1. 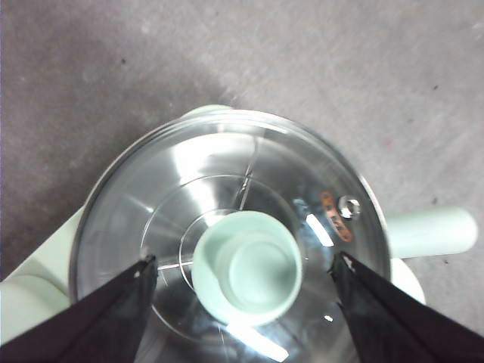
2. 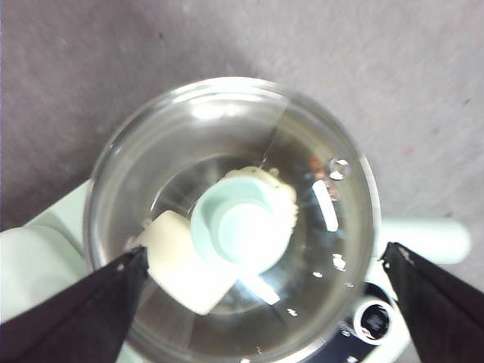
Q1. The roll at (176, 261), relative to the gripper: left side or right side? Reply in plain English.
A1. My answer: left.

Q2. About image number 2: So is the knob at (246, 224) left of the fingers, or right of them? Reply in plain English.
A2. Easy: left.

